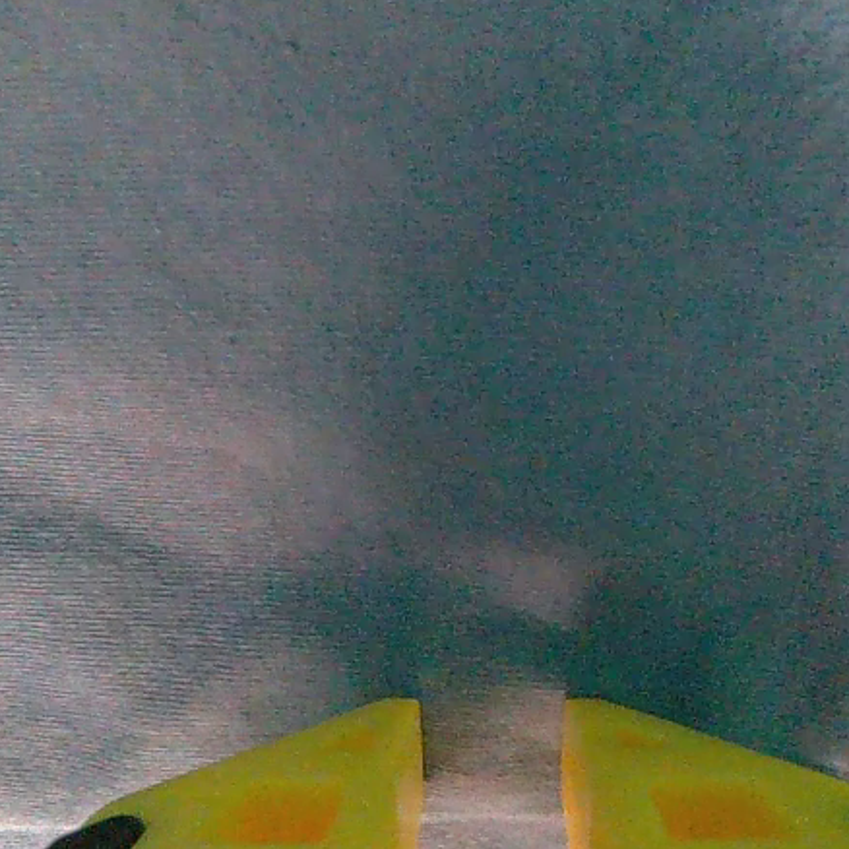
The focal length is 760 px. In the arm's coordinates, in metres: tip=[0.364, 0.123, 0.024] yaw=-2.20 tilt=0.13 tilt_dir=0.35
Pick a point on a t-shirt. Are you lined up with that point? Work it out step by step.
T-shirt: at (493, 776)
Going straight down, the gripper lands at: (496, 694)
Offset right in the picture ≈ -0.001 m
Offset up in the picture ≈ -0.013 m
Picture right, in the arm's axes = (cos(yaw), sin(yaw)) = (cos(-2.20), sin(-2.20)) = (-0.589, -0.808)
Picture up, in the arm's axes = (-sin(yaw), cos(yaw)) = (0.808, -0.589)
Move = offset right × picture right + offset up × picture up = -0.001 × (-0.589, -0.808) + (-0.013) × (0.808, -0.589) = (-0.010, 0.008) m
New position = tip + move = (0.364, 0.123) + (-0.010, 0.008) = (0.354, 0.131) m
Length of the move = √((-0.010)² + 0.008²) = 0.013 m
Lined up (within 0.02 m)? 0.013 < 0.02, so yes
